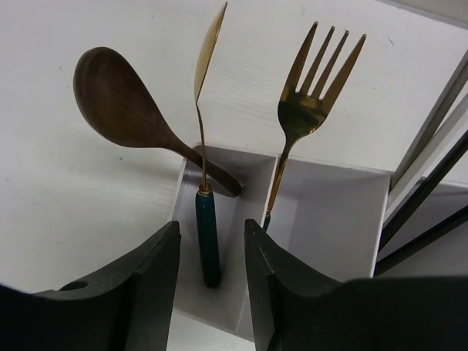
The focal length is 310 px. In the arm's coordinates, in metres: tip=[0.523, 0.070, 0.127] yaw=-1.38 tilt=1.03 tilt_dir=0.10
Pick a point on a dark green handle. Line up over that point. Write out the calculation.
Dark green handle: pixel (204, 200)
Where the gripper would land: (205, 228)
Gap right in the picture: about -0.001 m
Gap up in the picture: about 0.016 m
Picture right, in the arm's axes = (cos(yaw), sin(yaw)) = (cos(-1.38), sin(-1.38)) = (0.190, -0.982)
Picture up, in the arm's axes = (-sin(yaw), cos(yaw)) = (0.982, 0.190)
Move = gap right * picture right + gap up * picture up = -0.001 * (0.190, -0.982) + 0.016 * (0.982, 0.190) = (0.016, 0.004) m
Goal = tip + move = (0.523, 0.070) + (0.016, 0.004) = (0.539, 0.074) m
Distance to move = sqrt(0.016^2 + 0.004^2) = 0.016 m
Already lined up (within 0.02 m)? 0.016 < 0.02, so yes
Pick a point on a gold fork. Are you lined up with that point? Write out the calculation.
Gold fork: pixel (302, 121)
Where the gripper would land: (205, 228)
Gap right in the picture: about 0.045 m
Gap up in the picture: about 0.051 m
Picture right, in the arm's axes = (cos(yaw), sin(yaw)) = (cos(-1.38), sin(-1.38)) = (0.190, -0.982)
Picture up, in the arm's axes = (-sin(yaw), cos(yaw)) = (0.982, 0.190)
Move = gap right * picture right + gap up * picture up = 0.045 * (0.190, -0.982) + 0.051 * (0.982, 0.190) = (0.059, -0.035) m
Goal = tip + move = (0.523, 0.070) + (0.059, -0.035) = (0.582, 0.035) m
Distance to move = sqrt(0.059^2 + (-0.035)^2) = 0.069 m
Lined up (within 0.02 m)? 0.069 >= 0.02, so no
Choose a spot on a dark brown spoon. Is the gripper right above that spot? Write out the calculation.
Dark brown spoon: pixel (116, 103)
Where the gripper would land: (205, 228)
Gap right in the picture: about -0.040 m
Gap up in the picture: about 0.046 m
Picture right, in the arm's axes = (cos(yaw), sin(yaw)) = (cos(-1.38), sin(-1.38)) = (0.190, -0.982)
Picture up, in the arm's axes = (-sin(yaw), cos(yaw)) = (0.982, 0.190)
Move = gap right * picture right + gap up * picture up = -0.040 * (0.190, -0.982) + 0.046 * (0.982, 0.190) = (0.038, 0.048) m
Goal = tip + move = (0.523, 0.070) + (0.038, 0.048) = (0.561, 0.118) m
Distance to move = sqrt(0.038^2 + 0.048^2) = 0.061 m
Lined up (within 0.02 m)? 0.061 >= 0.02, so no
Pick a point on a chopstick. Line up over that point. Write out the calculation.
Chopstick: pixel (417, 243)
Where the gripper would land: (205, 228)
Gap right in the picture: about 0.109 m
Gap up in the picture: about -0.010 m
Picture right, in the arm's axes = (cos(yaw), sin(yaw)) = (cos(-1.38), sin(-1.38)) = (0.190, -0.982)
Picture up, in the arm's axes = (-sin(yaw), cos(yaw)) = (0.982, 0.190)
Move = gap right * picture right + gap up * picture up = 0.109 * (0.190, -0.982) + (-0.010) * (0.982, 0.190) = (0.011, -0.109) m
Goal = tip + move = (0.523, 0.070) + (0.011, -0.109) = (0.534, -0.039) m
Distance to move = sqrt(0.011^2 + (-0.109)^2) = 0.110 m
Already lined up (within 0.02 m)? 0.110 >= 0.02, so no
